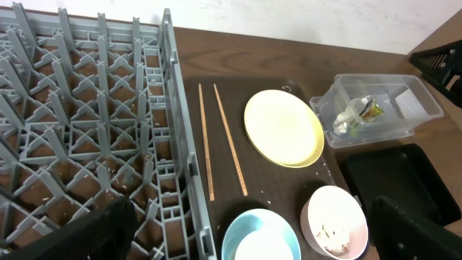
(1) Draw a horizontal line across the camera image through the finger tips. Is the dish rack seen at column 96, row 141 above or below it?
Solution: above
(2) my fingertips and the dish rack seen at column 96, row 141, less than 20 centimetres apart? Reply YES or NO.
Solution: NO
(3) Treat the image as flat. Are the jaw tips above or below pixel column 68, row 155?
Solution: below
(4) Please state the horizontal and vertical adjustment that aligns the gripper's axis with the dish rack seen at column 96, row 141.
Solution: left by 231 millimetres and down by 122 millimetres
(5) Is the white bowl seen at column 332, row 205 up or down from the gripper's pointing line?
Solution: down
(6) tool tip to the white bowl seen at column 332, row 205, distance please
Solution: 414 millimetres
